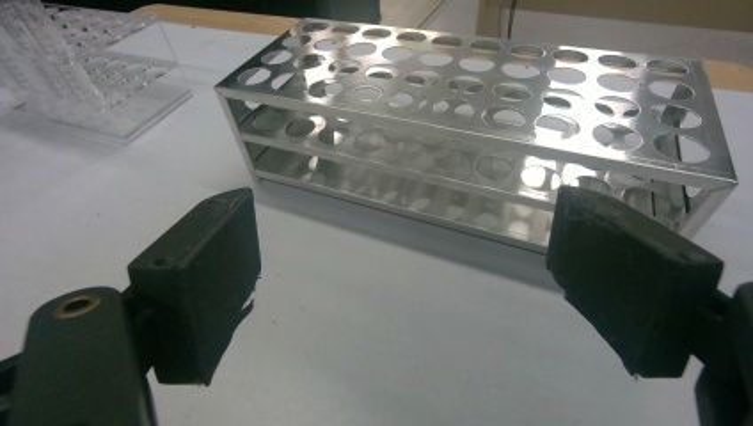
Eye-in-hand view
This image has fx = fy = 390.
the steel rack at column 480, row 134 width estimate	11.5 cm.
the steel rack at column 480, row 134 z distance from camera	16.9 cm.
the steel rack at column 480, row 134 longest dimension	24.1 cm.
